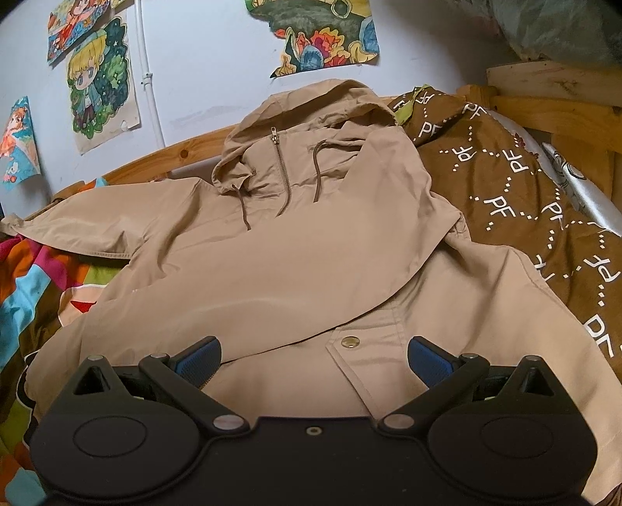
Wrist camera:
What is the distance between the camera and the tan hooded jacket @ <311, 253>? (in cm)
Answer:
35 centimeters
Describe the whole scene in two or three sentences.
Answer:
A tan hooded jacket with a zip and drawstrings lies over patterned fabrics, one brown with white lettering and one multicoloured. Behind it are a wooden board and a pale wall with colourful cartoon-style pictures on it. A dark gripper with blue pads on its two jaws reaches in from the bottom of the view.
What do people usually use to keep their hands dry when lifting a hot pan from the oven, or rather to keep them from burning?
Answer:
Oven gloves
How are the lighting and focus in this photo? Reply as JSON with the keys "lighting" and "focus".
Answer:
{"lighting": "fairly even indoor light", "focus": "mostly clear"}
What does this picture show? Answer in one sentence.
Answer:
A tan hooded jacket is spread out over colourful and brown patterned fabric, with a dark gripper in the foreground.
